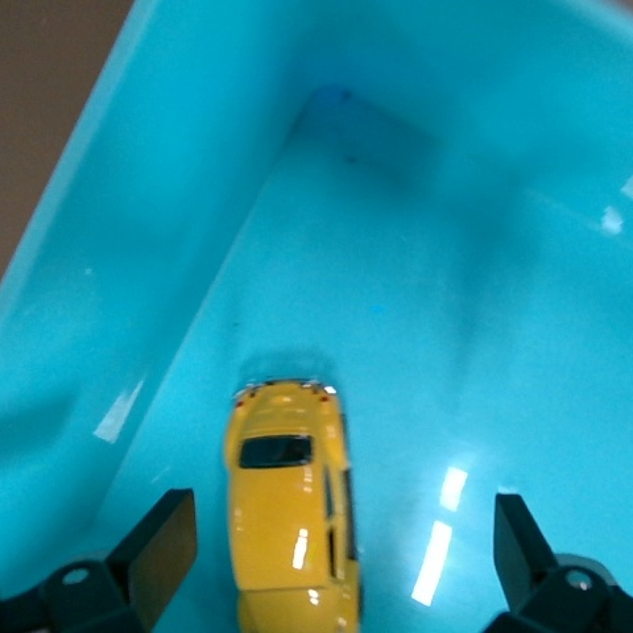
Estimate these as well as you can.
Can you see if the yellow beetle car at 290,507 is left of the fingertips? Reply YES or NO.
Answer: YES.
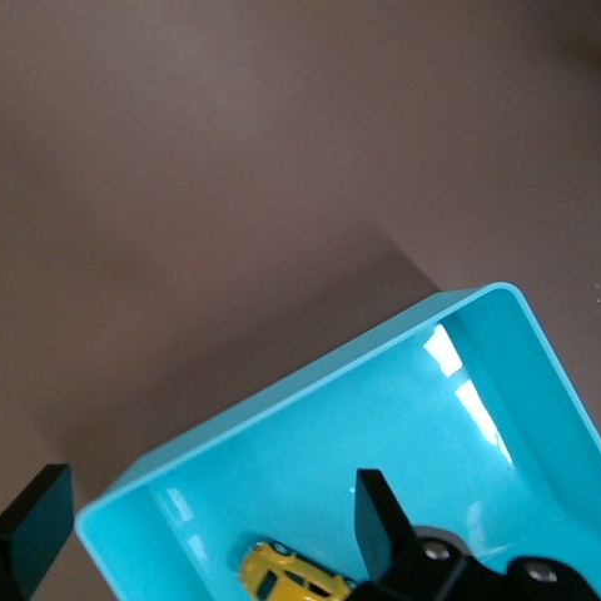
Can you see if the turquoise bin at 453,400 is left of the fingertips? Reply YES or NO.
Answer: NO.
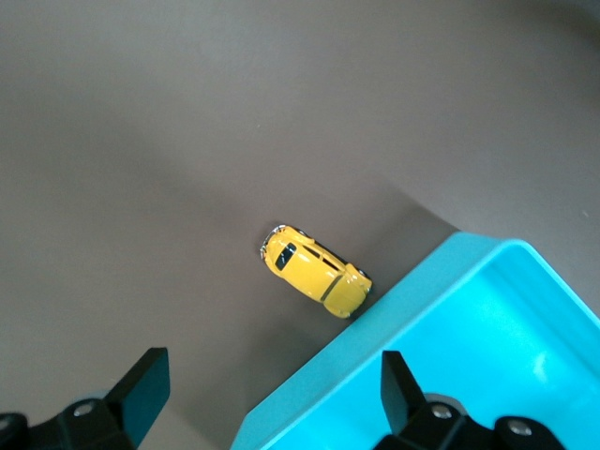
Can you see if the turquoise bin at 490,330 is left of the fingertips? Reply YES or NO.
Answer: NO.
